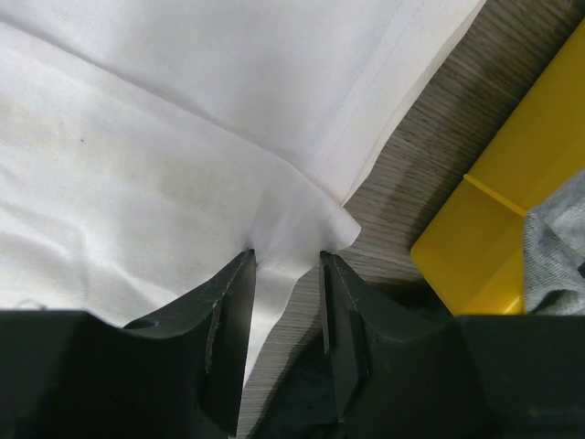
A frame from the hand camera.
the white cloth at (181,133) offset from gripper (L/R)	3.5 centimeters left.
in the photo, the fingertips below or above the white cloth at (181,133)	Below.
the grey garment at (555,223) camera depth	9.5 centimeters.
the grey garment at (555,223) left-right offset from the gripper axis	7.3 centimeters right.
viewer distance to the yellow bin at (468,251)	14.6 centimeters.
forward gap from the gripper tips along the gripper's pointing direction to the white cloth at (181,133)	1.7 centimeters.
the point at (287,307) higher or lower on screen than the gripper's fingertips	Lower.
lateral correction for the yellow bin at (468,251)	Right.
